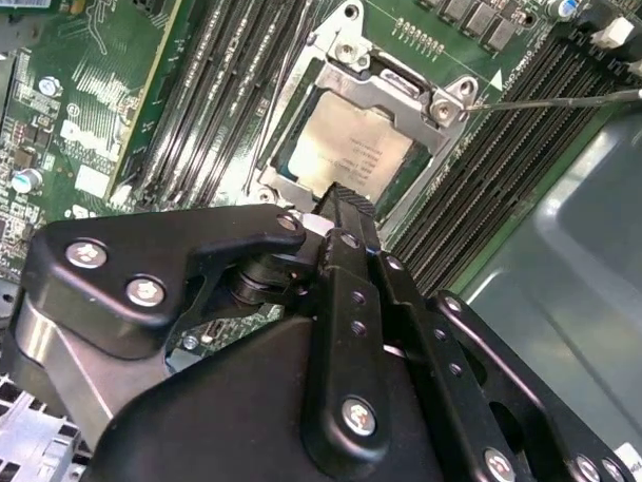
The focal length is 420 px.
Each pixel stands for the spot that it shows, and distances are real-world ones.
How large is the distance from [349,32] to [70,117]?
0.402ft

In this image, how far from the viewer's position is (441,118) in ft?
0.57

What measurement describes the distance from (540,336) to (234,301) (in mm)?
128

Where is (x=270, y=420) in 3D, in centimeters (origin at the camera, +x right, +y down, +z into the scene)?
(-0.8, 2.8, 6.5)

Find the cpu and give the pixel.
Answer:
[351, 154]

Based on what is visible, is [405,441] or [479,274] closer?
[405,441]

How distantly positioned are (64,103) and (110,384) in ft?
0.51

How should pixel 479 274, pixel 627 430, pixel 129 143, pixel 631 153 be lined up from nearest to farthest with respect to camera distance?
pixel 627 430 → pixel 129 143 → pixel 631 153 → pixel 479 274

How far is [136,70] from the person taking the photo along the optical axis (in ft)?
0.55

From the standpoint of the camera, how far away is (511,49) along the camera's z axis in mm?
167

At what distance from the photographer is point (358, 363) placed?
7.6cm

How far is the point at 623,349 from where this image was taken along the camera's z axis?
138 mm

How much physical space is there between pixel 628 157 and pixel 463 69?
0.255 feet

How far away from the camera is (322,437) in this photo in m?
0.06

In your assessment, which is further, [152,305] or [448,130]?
[448,130]

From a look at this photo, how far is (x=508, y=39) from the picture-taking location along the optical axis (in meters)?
0.16

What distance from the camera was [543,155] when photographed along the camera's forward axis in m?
0.19

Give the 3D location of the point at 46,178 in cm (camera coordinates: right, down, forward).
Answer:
(-12.6, -2.8, 18.7)

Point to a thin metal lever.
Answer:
(577, 102)
